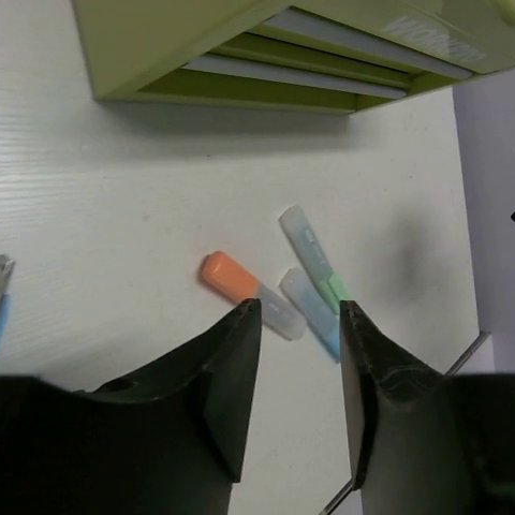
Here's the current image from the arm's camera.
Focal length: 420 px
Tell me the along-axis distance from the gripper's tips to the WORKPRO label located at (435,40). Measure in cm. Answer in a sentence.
Depth-wise, along the approach, the WORKPRO label located at (435,40) lies in front of the fingers by 17.0 cm.
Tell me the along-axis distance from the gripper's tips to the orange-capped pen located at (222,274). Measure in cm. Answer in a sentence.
Depth-wise, along the approach, the orange-capped pen located at (222,274) lies in front of the fingers by 10.1 cm.
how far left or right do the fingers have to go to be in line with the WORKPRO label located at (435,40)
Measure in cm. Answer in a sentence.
I need to move sideways to line up with the WORKPRO label located at (435,40), and the move is 7.4 cm to the right.
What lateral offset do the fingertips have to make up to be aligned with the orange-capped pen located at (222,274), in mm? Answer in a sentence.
The lateral offset of the orange-capped pen located at (222,274) from the gripper fingertips is 60 mm to the left.
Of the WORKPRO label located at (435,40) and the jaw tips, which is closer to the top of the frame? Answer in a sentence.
The WORKPRO label located at (435,40) is nearer the top of the frame than the jaw tips.
